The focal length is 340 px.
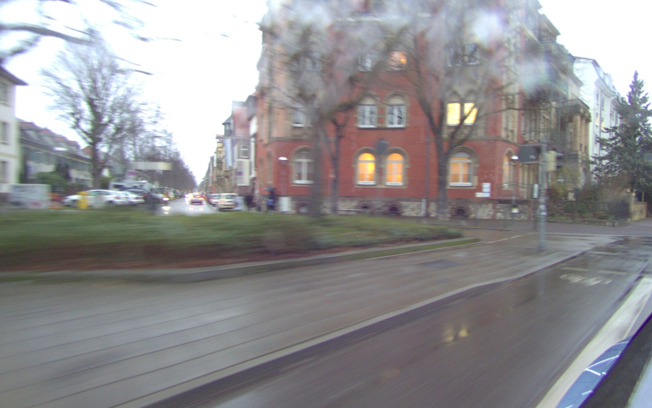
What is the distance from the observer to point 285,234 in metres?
7.07

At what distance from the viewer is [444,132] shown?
23.4 metres

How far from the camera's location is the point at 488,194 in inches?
891

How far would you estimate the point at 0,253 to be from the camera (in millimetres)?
4862

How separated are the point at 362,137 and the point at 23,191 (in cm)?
2383

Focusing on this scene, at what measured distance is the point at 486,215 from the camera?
22.7 meters

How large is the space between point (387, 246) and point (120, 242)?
5743 millimetres

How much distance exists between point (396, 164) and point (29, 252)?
22.1 m

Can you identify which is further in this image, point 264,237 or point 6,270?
point 264,237

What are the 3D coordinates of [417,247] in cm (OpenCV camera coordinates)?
(246, 111, 919)

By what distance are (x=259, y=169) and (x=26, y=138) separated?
97.6ft

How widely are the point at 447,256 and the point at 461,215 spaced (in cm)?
1596

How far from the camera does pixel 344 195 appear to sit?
81.1 feet

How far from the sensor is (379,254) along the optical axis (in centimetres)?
809

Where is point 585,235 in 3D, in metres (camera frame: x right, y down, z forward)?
(11.00, 1.26, 14.61)

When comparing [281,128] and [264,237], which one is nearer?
[264,237]

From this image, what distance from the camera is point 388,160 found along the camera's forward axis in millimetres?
24680

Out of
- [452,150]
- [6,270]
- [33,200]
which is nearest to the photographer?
[6,270]

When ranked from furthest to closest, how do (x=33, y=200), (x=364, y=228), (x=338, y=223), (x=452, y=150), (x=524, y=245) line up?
1. (x=33, y=200)
2. (x=452, y=150)
3. (x=524, y=245)
4. (x=338, y=223)
5. (x=364, y=228)

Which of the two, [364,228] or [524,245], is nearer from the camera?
[364,228]

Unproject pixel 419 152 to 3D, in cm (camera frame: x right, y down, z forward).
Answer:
(653, -343, 2397)

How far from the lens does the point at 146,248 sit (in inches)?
220

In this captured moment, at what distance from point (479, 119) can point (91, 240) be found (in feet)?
75.7
